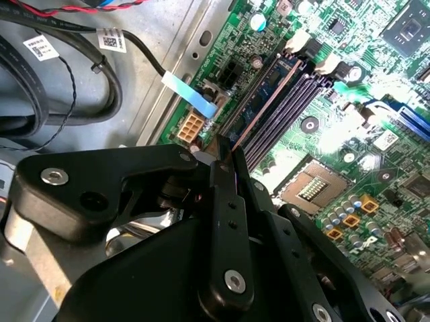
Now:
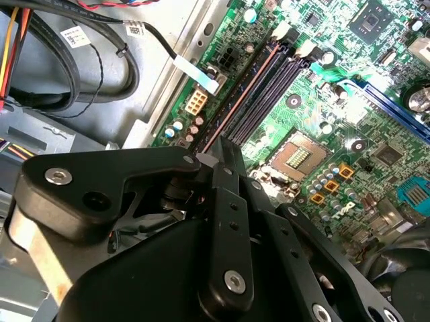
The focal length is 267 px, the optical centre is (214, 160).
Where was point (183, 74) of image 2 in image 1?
[174, 93]
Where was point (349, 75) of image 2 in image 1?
[379, 95]
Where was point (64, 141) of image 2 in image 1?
hidden
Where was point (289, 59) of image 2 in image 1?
[306, 76]
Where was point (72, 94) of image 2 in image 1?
[38, 118]
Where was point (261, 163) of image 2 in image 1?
hidden
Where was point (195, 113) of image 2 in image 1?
[189, 140]
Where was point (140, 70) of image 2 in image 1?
[123, 86]
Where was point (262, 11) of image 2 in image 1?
[273, 16]
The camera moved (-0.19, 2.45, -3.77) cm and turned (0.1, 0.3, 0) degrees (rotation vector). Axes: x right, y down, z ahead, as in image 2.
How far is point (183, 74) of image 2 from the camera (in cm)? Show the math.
Same point in image 1: (174, 93)
Lens distortion: small
Without the rotation = (174, 93) rotated by (-0.1, -0.3, 0) degrees = (173, 93)
Parallax in y = 93 − 74 = 19 px
Pixels from centre = 93 − 160 = -67 px
Depth = (focal length × move down − pixels from centre × move ahead) / parallax = (267 × 2.45 − (-67) × (-3.77)) / 19 = (654.15 − 252.59) / 19 = 401.56 / 19 = 21.1 cm
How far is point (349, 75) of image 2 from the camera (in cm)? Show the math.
Same point in image 1: (379, 95)
Lens distortion: small
Without the rotation = (379, 95) rotated by (-0.1, -0.3, 0) degrees = (377, 96)
Parallax in x = 377 − 349 = 28 px
Pixels from centre = 377 − 214 = 163 px
Depth = (focal length × move right − pixels from centre × move ahead) / parallax = (267 × (-0.19) − 163 × (-3.77)) / 28 = (-50.73 − (-614.51)) / 28 = 563.78 / 28 = 20.1 cm
